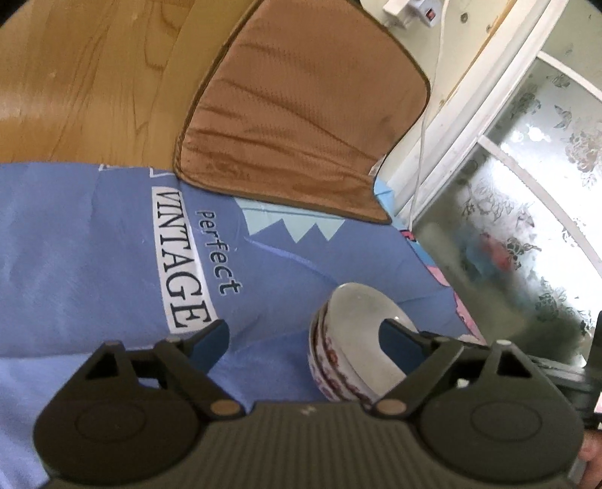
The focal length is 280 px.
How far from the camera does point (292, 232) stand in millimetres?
309

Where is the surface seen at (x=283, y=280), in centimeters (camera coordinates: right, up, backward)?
(-2.1, -2.0, -24.1)

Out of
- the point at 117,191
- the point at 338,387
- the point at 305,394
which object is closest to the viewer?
the point at 338,387

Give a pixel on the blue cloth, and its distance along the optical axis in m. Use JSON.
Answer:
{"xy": [94, 245], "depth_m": 0.167}

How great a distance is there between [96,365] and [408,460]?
3.72 inches

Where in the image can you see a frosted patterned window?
[524,191]

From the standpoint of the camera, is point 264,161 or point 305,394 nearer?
point 305,394

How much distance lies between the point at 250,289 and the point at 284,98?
26.6 cm

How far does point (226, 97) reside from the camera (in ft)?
0.987

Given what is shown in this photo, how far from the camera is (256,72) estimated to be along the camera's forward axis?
290 millimetres

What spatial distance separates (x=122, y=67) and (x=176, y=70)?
0.070 m

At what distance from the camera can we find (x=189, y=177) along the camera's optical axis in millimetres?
292

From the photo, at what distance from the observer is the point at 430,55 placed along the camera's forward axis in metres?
0.373

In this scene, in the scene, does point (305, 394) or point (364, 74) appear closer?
point (305, 394)

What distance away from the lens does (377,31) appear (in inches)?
11.35

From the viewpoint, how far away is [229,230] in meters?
0.255

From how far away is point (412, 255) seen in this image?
0.417 metres

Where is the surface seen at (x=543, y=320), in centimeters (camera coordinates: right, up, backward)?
(45.3, -12.0, -38.6)

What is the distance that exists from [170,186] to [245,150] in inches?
5.19
